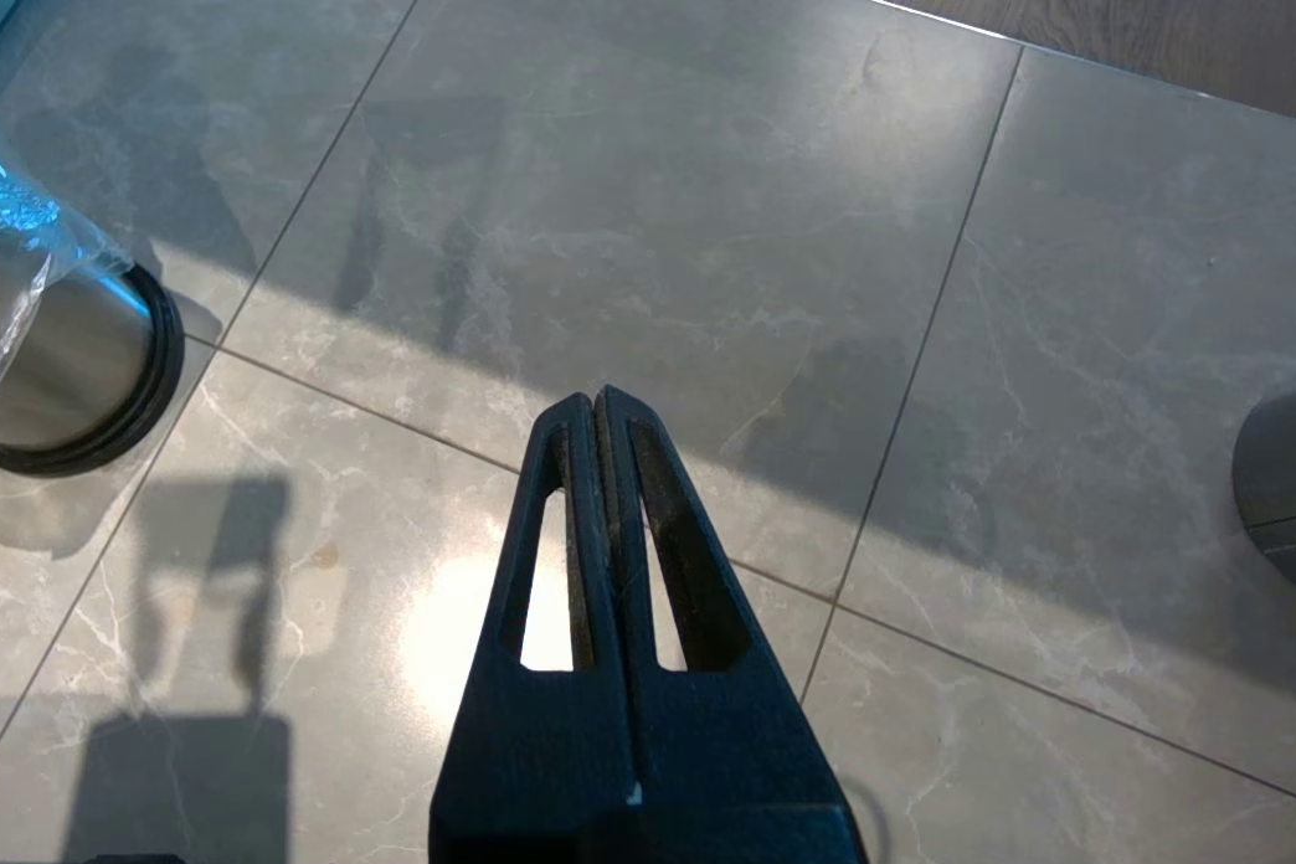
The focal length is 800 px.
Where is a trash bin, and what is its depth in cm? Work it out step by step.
Location: (1280, 432)
Edge pixels: (1277, 394), (1277, 567)
Apparent size = 567 − 394 = 173 px
Physical size ≈ 14.2 cm
Depth = focal length × physical size / apparent size = 800 × 14.2 / 173 = 65.7 cm
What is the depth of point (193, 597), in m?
0.685
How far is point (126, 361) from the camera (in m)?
0.681
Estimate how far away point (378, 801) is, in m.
0.633
